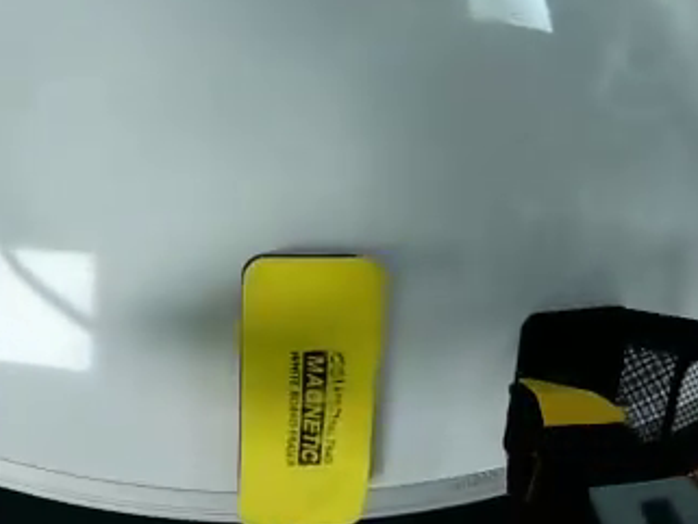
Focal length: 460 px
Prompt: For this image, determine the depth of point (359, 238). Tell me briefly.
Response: From the lens, point (359, 238) is about 18.5 centimeters away.

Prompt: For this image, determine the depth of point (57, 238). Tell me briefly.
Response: From the lens, point (57, 238) is about 15.8 centimeters away.

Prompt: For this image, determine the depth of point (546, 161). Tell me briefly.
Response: From the lens, point (546, 161) is about 20.4 centimeters away.

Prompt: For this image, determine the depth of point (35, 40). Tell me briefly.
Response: From the lens, point (35, 40) is about 14.8 centimeters away.

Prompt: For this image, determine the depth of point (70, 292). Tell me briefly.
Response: From the lens, point (70, 292) is about 16.0 centimeters away.

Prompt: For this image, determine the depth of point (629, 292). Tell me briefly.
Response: From the lens, point (629, 292) is about 22.2 centimeters away.

